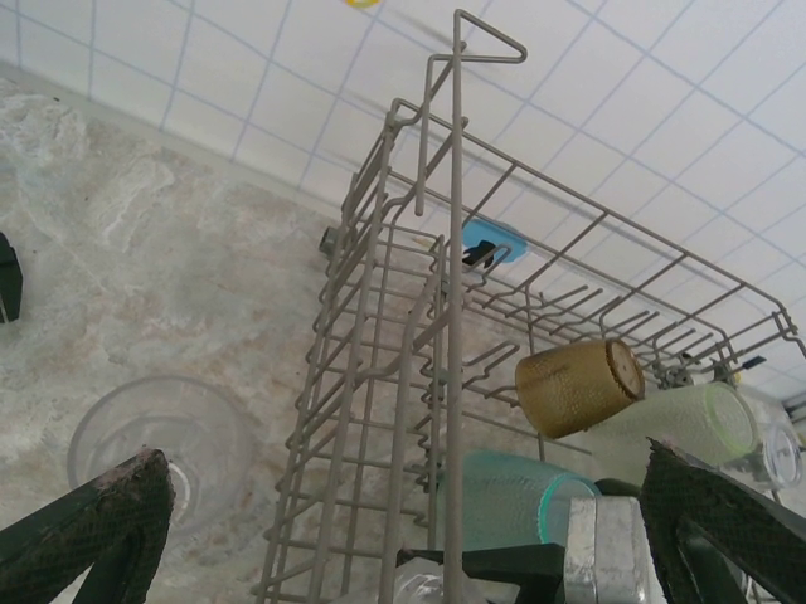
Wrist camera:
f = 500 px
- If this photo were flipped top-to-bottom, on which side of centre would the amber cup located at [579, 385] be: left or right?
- right
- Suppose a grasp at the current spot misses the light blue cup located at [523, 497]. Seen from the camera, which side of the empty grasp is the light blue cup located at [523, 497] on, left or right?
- right
